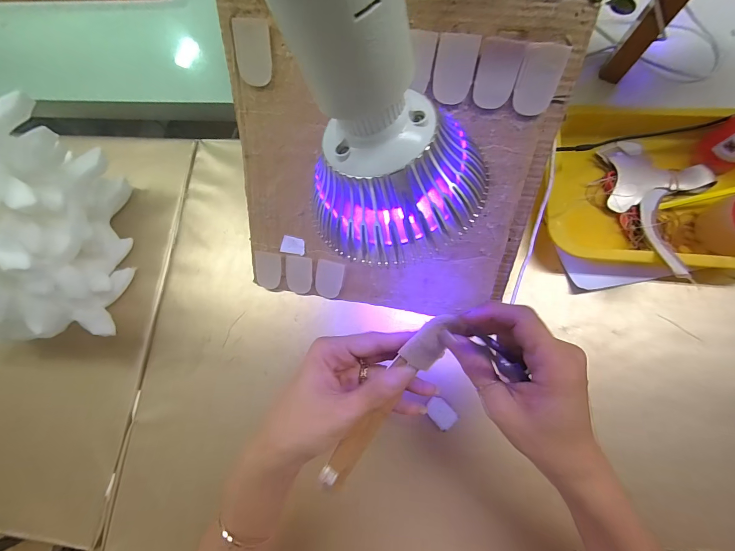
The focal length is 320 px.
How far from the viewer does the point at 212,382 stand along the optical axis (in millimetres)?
393

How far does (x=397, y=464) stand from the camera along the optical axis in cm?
34.2

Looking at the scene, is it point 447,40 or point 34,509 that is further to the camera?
point 34,509

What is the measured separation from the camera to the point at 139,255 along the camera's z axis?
44.3 centimetres

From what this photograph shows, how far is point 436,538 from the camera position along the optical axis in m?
0.33

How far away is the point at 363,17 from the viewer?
0.08m

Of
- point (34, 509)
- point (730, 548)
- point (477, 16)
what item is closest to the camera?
point (477, 16)

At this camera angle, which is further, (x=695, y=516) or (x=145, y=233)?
(x=145, y=233)

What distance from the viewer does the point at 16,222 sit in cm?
34.0

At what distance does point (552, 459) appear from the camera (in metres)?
0.20

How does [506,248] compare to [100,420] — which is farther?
[100,420]

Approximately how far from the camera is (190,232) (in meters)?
0.45

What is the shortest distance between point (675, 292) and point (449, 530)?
1.193 feet

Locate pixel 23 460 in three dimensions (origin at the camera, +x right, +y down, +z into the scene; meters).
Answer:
(-0.407, 0.219, 0.381)

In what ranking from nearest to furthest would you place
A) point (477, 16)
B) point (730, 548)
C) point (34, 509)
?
point (477, 16), point (730, 548), point (34, 509)

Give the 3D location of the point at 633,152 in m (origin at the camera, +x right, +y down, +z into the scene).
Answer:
(0.336, -0.155, 0.406)

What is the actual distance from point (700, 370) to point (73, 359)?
0.73 m

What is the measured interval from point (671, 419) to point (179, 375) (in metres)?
0.56

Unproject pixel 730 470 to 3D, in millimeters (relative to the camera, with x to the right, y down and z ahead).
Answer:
(364, 196, 323)

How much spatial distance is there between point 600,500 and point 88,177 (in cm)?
57.2

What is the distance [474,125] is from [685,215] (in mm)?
303

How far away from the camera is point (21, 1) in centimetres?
52.2

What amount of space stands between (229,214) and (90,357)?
0.25 meters
